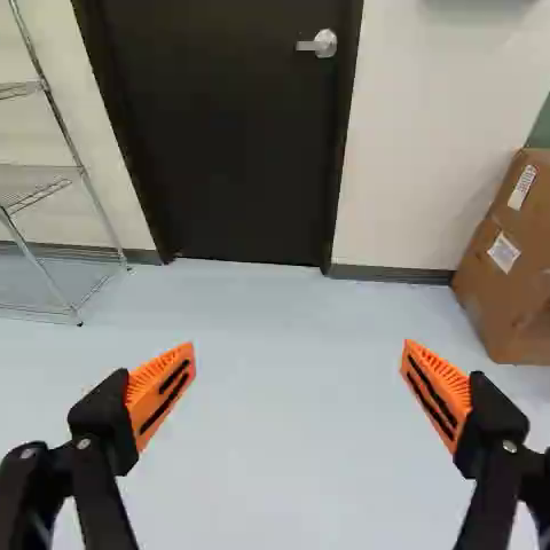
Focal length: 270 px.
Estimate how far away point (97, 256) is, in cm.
157.6
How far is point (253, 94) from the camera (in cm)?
108.6
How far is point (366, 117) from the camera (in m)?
1.040
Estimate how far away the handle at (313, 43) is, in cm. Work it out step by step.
Physical span ≈ 14.6 cm
Opposite edges: (296, 43), (337, 43)
Span in the image = 337 − 296 = 41 px
Depth = focal length × physical span / span in the image = 270 × 14.6 / 41 = 96.1 cm
